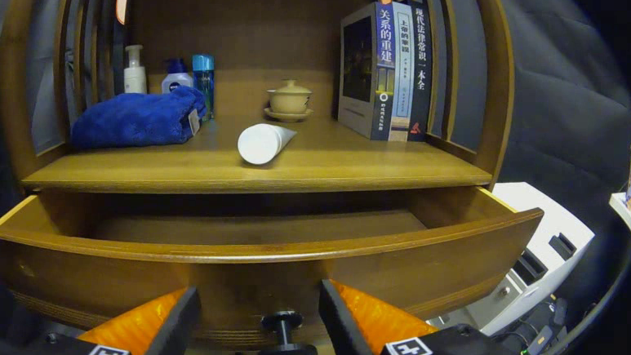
**Question:** What's farther from the viewpoint: the saucer seen at (289,117) or the drawer seen at (257,264)?
**Answer:** saucer

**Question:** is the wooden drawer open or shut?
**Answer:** it's pulled open.

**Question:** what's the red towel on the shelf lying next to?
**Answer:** the towel's blue, and it's by some bottles

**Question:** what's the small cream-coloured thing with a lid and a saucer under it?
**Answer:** it looks like a lidded tea bowl sitting on a saucer.

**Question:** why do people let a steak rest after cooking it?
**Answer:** resting helps the meat hold on to its juices when you cut it.

